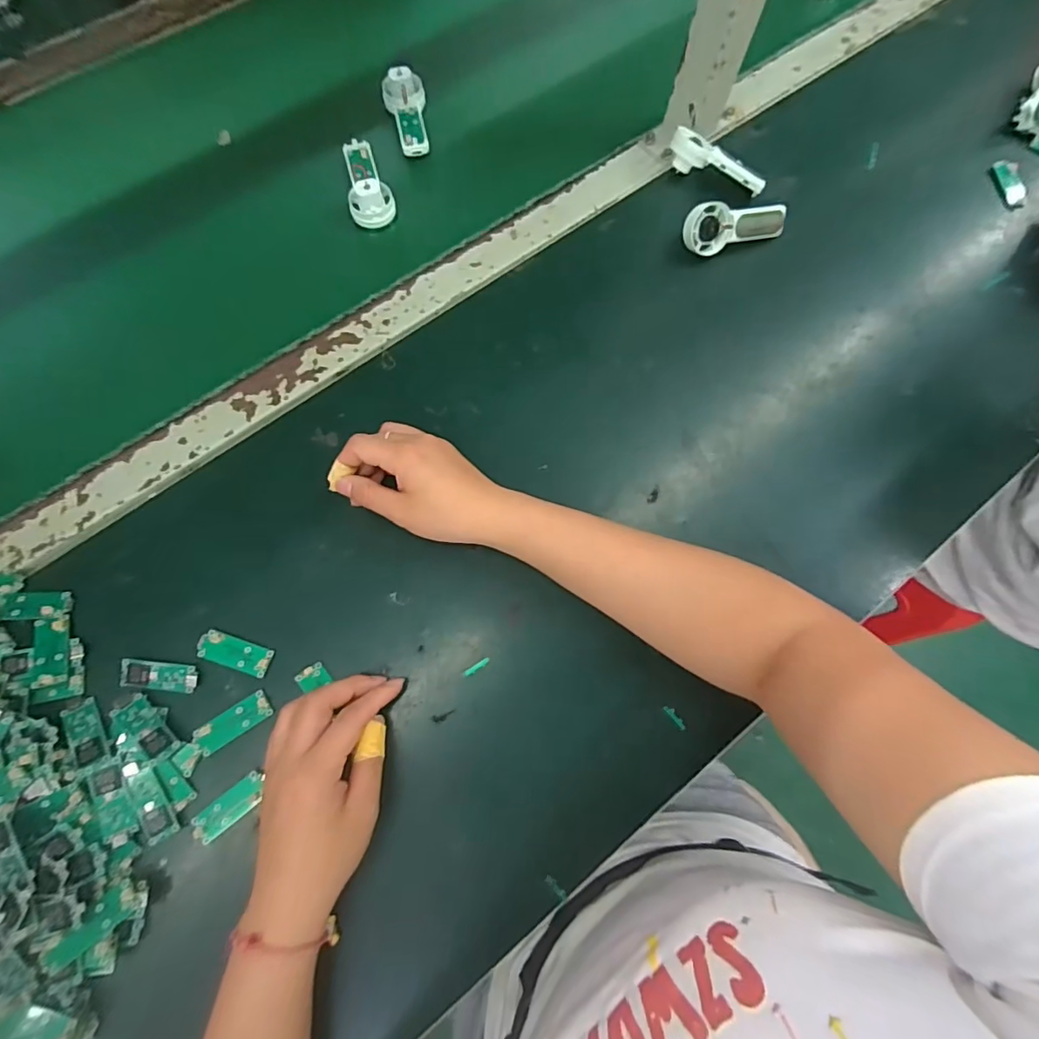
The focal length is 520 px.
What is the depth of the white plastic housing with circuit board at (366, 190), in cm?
48.0
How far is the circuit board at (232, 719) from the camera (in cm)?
34.9
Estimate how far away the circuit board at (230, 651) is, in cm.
36.3
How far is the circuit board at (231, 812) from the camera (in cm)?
33.8
